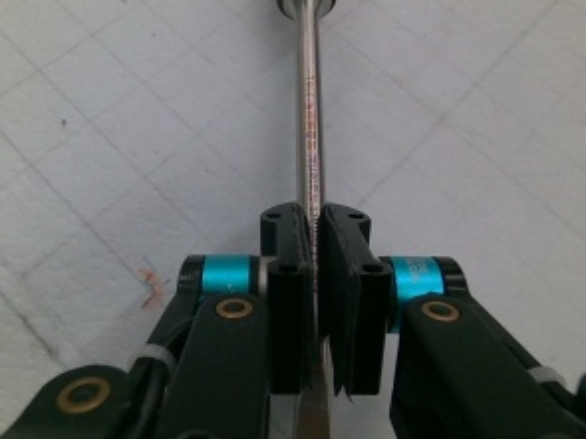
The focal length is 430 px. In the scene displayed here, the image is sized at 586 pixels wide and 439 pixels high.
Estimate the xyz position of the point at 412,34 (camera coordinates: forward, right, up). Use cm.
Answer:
(14.9, 4.0, 6.3)

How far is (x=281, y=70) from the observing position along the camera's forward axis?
0.136 m

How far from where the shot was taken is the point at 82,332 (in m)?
0.102

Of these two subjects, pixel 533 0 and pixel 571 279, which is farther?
pixel 533 0

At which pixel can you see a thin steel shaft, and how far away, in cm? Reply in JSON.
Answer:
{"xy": [306, 112], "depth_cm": 10.6}

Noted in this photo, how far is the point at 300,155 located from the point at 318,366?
5.0 cm

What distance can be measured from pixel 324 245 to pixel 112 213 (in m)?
0.059

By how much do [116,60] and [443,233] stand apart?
0.111m

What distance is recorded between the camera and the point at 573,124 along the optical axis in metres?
0.147

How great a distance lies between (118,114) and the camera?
0.403 feet

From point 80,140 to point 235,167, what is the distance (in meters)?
0.044

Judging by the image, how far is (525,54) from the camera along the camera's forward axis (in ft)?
0.504

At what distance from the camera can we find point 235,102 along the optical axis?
130 mm

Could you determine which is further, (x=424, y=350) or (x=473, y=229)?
(x=473, y=229)

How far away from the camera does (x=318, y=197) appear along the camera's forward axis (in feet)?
0.330

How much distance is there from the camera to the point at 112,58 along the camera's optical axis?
0.422 feet

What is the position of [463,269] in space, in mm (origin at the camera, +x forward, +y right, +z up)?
(123, 48, -14)
